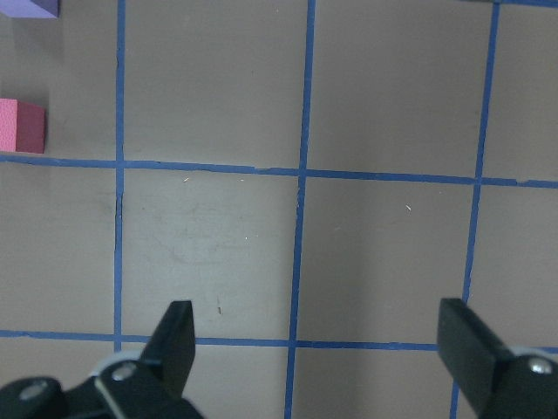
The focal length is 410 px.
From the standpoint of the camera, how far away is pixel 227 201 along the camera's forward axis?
1.790 feet

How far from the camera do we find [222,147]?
537 mm

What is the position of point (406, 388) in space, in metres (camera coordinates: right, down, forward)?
(0.174, 0.259, 0.587)

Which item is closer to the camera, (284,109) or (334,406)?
(284,109)

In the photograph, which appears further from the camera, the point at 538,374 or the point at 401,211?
the point at 401,211

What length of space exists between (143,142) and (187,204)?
9.8 centimetres

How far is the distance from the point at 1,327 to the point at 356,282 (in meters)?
0.489

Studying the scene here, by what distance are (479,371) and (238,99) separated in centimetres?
47.2

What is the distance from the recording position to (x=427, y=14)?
528mm

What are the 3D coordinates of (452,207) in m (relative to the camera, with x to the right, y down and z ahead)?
(0.227, -0.001, 0.558)

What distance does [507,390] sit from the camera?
90 mm

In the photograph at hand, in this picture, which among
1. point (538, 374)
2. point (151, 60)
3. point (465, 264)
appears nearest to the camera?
point (538, 374)

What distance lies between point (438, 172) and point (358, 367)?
0.969 feet

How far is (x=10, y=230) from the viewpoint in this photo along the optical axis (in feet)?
1.767

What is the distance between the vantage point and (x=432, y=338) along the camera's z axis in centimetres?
57.9

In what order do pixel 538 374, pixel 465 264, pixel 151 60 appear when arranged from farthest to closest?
pixel 465 264, pixel 151 60, pixel 538 374

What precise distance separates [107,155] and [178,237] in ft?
0.461

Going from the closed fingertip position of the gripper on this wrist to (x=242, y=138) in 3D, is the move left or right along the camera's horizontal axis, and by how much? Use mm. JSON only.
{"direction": "left", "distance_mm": 68}

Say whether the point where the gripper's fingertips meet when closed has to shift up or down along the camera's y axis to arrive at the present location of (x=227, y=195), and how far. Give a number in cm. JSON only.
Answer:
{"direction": "up", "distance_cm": 5.5}

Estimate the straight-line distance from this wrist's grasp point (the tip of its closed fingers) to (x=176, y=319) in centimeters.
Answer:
5.6

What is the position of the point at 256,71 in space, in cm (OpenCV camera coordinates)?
(-3.8, -17.7, 52.8)

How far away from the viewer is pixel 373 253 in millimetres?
561

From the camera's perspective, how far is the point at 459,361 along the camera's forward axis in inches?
4.96

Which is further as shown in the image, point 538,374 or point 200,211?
point 200,211

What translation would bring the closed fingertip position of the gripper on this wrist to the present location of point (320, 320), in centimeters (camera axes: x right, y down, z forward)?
(3.6, 11.9, 41.0)

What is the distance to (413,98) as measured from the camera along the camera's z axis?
539mm

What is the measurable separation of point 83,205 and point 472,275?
0.539m
